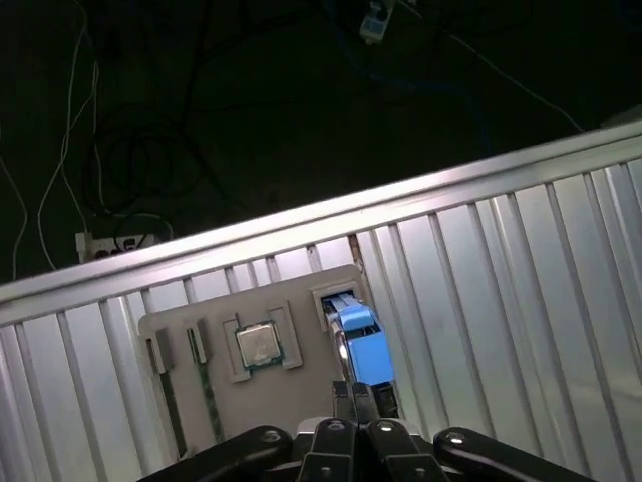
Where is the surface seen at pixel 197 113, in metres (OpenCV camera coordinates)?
(-0.380, -0.406, 1.212)

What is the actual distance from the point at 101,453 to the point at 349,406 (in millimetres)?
339

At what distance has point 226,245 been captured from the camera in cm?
37.3

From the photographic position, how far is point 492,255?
15.03 inches

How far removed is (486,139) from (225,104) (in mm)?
825

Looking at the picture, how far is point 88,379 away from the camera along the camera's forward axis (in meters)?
0.362

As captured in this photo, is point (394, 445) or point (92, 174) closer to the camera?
point (394, 445)

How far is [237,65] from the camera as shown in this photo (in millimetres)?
1219

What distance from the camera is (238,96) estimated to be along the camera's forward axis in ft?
3.994

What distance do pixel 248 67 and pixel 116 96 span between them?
414mm

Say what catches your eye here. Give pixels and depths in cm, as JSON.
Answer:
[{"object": "disk", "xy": [363, 346], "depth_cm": 21.4}, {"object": "grey holder", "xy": [297, 295], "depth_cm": 36.5}, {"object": "bench", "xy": [502, 251], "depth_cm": 38.2}]

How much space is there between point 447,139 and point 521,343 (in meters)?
0.991

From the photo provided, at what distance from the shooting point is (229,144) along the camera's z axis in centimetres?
121.3

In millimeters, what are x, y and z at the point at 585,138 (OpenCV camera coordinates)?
(260, -107, 386)

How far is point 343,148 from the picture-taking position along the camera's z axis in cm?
122.9

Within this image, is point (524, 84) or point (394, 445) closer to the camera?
point (394, 445)

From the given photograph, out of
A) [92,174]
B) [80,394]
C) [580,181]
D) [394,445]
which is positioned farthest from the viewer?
[92,174]

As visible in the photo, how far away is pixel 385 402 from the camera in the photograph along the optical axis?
217 mm
